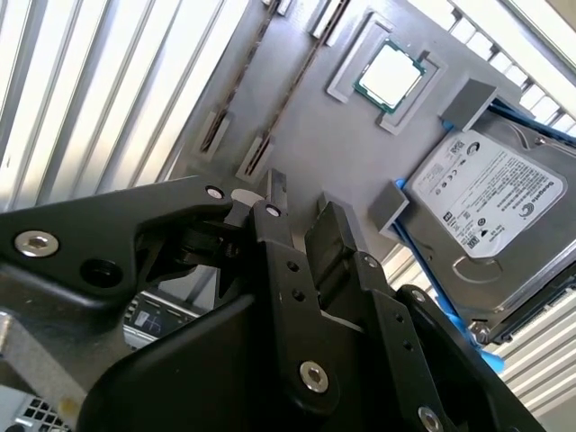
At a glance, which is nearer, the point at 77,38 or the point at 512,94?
the point at 77,38

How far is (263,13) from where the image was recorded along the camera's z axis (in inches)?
9.29

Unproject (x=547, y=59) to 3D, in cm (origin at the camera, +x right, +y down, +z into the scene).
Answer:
(19.3, -11.5, 26.1)

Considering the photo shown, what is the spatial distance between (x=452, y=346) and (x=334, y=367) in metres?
0.05

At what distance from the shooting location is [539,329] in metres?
0.41

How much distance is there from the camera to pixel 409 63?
0.24 m

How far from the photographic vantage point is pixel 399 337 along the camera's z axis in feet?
0.28

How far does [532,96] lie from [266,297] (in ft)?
0.97

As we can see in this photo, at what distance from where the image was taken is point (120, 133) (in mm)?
277

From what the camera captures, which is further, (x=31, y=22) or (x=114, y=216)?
(x=31, y=22)

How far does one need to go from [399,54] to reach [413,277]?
0.21 meters

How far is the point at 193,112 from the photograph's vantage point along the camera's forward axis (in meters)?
0.27

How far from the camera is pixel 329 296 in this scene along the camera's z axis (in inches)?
4.75

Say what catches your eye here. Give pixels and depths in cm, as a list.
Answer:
- silver hard drive (490, 217): 20.2 cm
- square processor chip (389, 74): 24.4 cm

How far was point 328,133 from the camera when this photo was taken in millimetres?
275

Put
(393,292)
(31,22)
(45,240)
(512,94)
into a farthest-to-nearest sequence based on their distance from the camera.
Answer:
(512,94) > (31,22) > (393,292) > (45,240)

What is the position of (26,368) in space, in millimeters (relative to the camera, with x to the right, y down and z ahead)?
(-43, 25, 58)

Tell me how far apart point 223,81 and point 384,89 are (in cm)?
11.5
